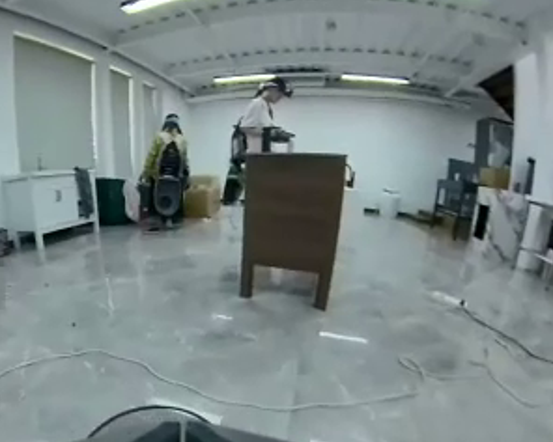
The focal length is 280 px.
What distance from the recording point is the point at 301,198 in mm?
1345

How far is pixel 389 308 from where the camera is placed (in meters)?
1.53

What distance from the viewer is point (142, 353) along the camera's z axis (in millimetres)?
864

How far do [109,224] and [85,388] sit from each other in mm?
3118

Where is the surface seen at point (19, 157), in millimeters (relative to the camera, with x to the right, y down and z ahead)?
(-2657, -864, 2270)

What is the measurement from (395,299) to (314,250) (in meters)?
0.68

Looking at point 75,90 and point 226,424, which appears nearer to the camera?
point 226,424

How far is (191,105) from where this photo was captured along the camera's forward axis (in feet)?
19.39

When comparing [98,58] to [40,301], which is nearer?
[40,301]

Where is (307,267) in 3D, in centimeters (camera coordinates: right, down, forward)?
(15.2, 22.0, 138.7)

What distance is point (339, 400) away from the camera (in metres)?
0.79

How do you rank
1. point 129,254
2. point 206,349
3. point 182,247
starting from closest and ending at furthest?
1. point 206,349
2. point 129,254
3. point 182,247

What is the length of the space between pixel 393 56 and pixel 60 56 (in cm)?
492.4

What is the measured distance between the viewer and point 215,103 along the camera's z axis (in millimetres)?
5866

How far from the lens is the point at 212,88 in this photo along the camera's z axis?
5.92 m

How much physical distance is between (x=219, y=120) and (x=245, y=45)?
1.75 metres

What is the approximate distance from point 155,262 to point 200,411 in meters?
1.49

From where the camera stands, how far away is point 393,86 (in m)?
5.58

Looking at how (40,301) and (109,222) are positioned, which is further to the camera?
(109,222)

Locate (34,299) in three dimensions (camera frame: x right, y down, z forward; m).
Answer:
(-1.314, 0.387, 1.131)

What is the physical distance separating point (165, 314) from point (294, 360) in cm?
63.2

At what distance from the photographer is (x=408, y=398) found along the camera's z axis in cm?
82.6

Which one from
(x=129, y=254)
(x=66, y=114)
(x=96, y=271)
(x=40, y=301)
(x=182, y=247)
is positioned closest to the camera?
(x=40, y=301)
